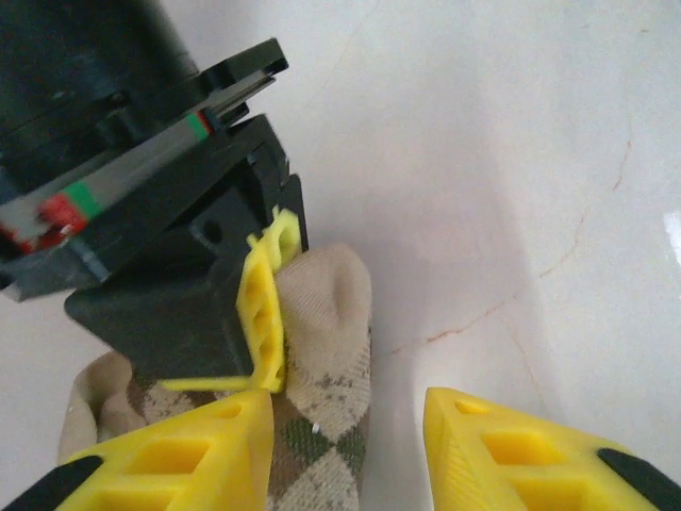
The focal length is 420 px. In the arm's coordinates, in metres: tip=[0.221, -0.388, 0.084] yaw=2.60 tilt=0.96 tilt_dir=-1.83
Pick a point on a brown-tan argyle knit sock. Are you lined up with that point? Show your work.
Brown-tan argyle knit sock: at (325, 286)
Spot straight below the gripper: (416, 427)
Error right in the image ~ -0.014 m
Error up in the image ~ 0.039 m
Image right, in the arm's axes = (cos(yaw), sin(yaw)) = (cos(2.60), sin(2.60)) = (-0.857, 0.516)
Image up, in the arm's axes = (-sin(yaw), cos(yaw)) = (-0.516, -0.857)
Move = error right * image right + error up * image up = -0.014 * (-0.857, 0.516) + 0.039 * (-0.516, -0.857) = (-0.008, -0.041) m
Target = tip + move = (0.221, -0.388) + (-0.008, -0.041) = (0.213, -0.429) m
Length of the move = sqrt((-0.008)**2 + (-0.041)**2) = 0.042 m
Lined up (within 0.02 m)? 0.042 >= 0.02, so no
